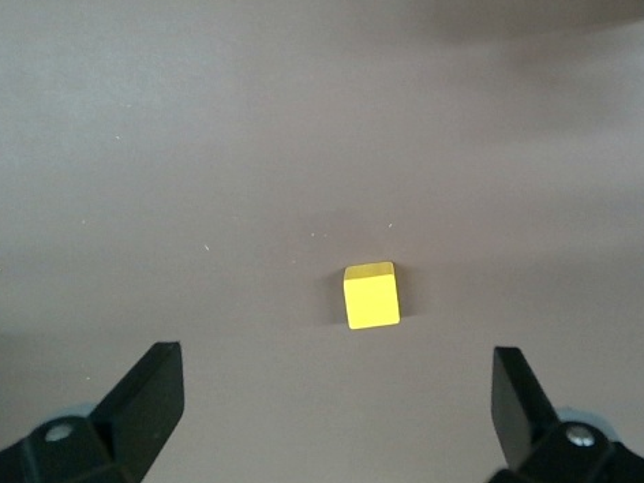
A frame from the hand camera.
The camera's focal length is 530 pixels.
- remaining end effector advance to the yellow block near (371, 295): 0.328 m.
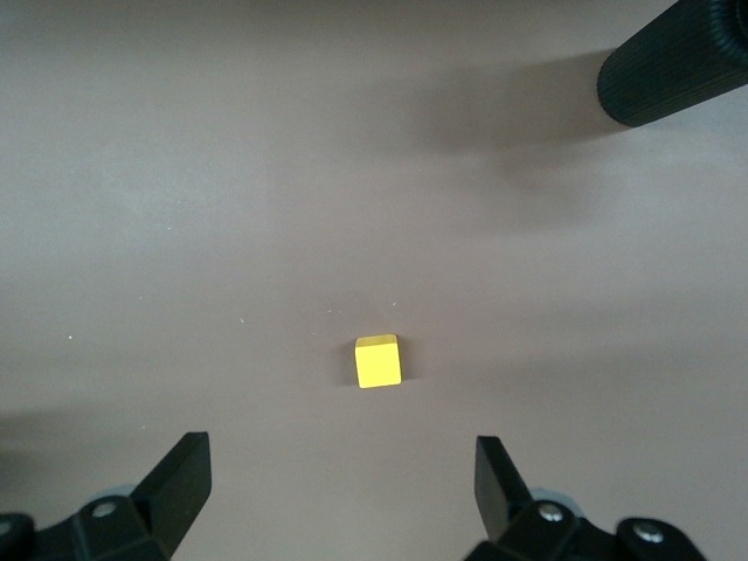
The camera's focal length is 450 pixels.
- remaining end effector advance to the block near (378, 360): 0.351 m.
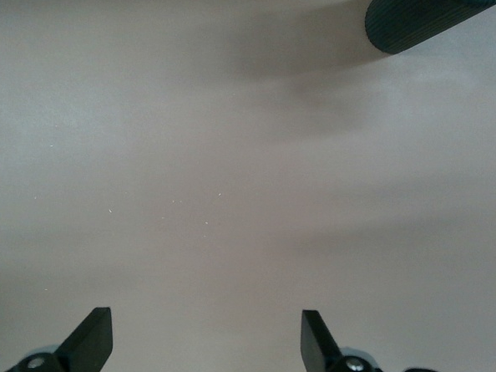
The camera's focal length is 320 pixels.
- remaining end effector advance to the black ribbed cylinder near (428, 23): 0.251 m.
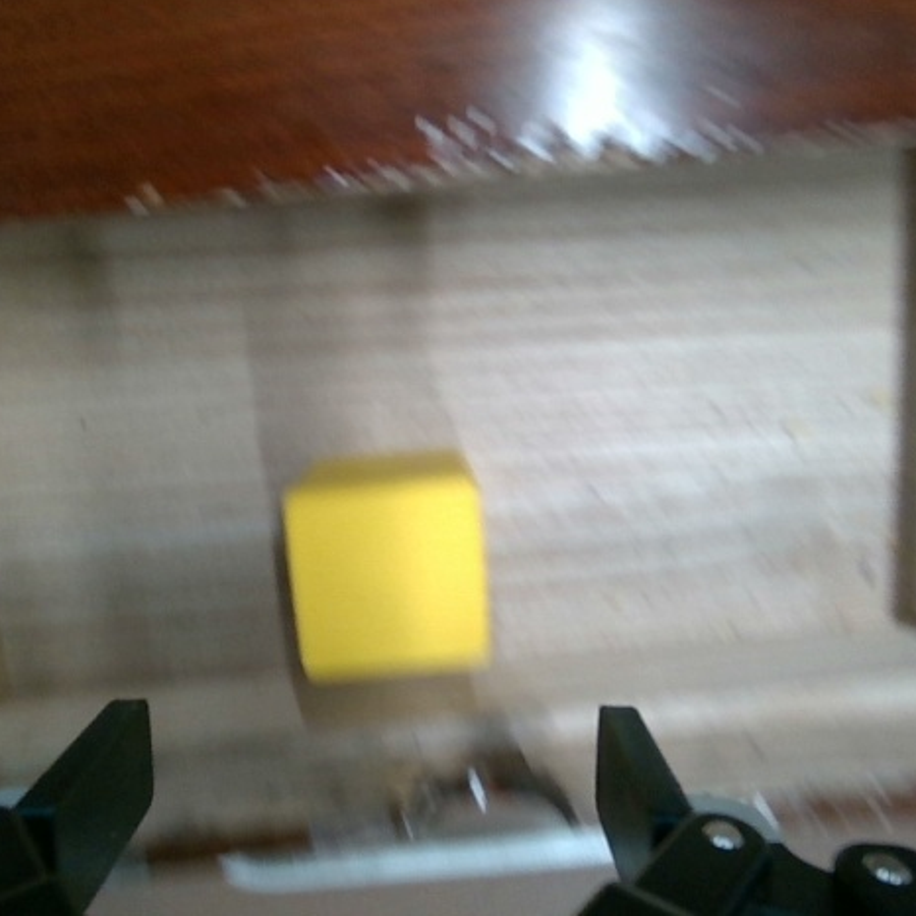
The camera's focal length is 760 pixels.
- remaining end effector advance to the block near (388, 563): 0.035 m.
